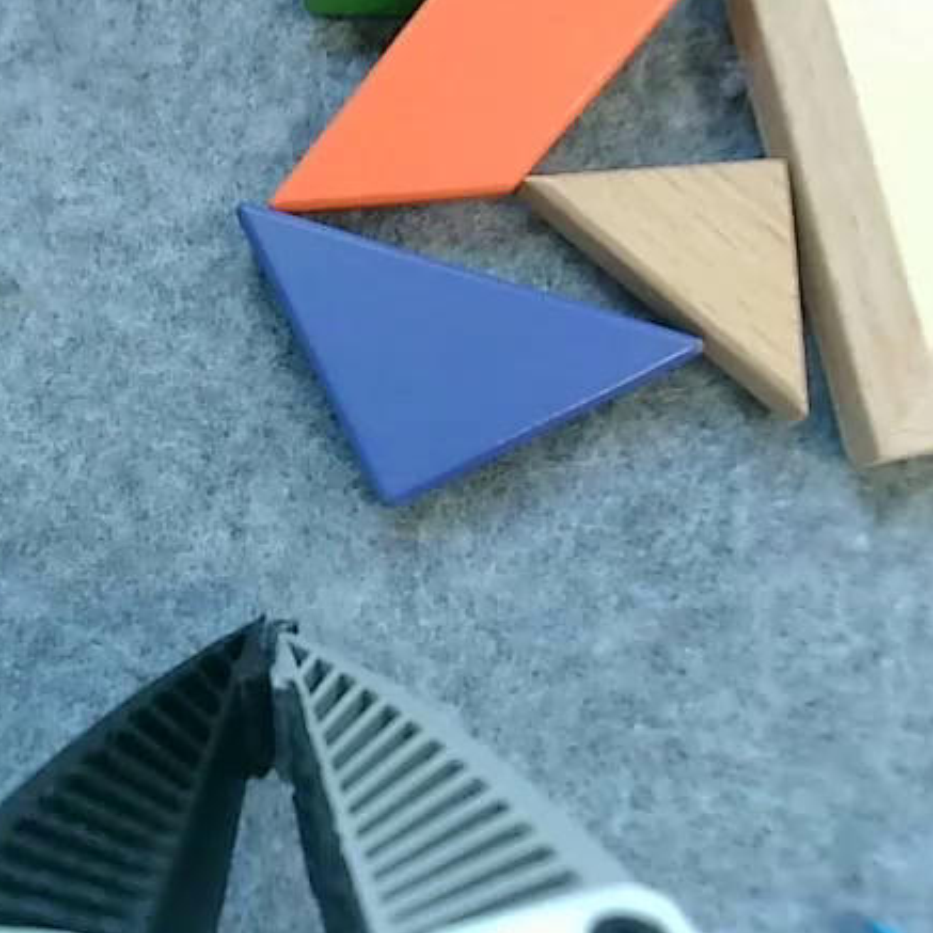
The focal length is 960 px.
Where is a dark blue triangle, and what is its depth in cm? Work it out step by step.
Location: (445, 357)
Endpoints: (403, 500), (472, 271)
Span in pixels = √((472 − 403)² + (500 − 271)²) = 239 px
Actual span ≈ 3.1 cm
Depth = focal length × actual span / span in pixels = 960 × 3.1 / 239 = 12.5 cm
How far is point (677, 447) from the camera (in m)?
0.13
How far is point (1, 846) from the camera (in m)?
0.09
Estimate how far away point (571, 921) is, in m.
0.07
